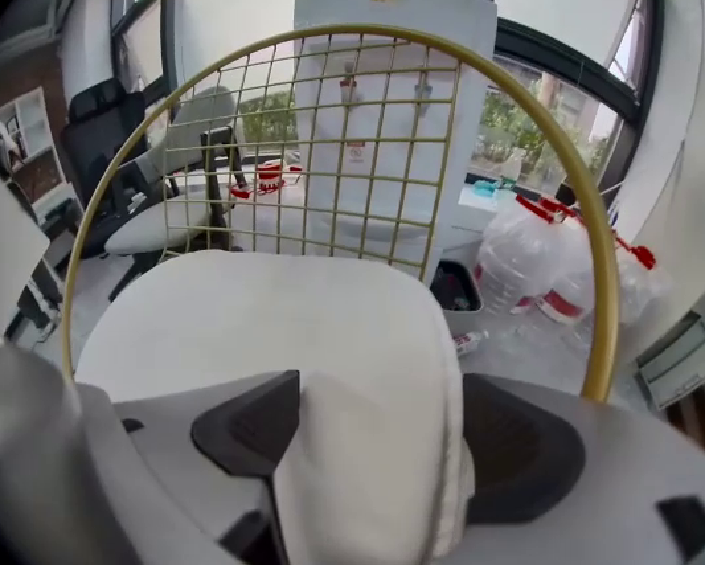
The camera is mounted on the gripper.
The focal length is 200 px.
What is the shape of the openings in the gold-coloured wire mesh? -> The openings in the mesh are roughly rectangular.
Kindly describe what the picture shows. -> The picture shows a wide-angle indoor view in which a gripper is at a white cushion in front of a gold-coloured wire frame, with office furniture, a white dispenser, plastic containers and windows in the background.
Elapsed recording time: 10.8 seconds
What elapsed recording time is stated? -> 10.8 seconds
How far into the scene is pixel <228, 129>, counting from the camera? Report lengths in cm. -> 39.9
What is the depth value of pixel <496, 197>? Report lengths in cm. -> 57.7
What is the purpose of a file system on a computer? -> A file system organises how data is stored on and retrieved from a storage device.
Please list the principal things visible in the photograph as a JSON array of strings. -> ["gold-coloured wire-backed chair", "white cushion", "water dispenser", "office chairs", "plastic jugs with red tops", "waste bin", "windows", "gripper"]
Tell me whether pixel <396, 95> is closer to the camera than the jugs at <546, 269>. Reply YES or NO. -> YES
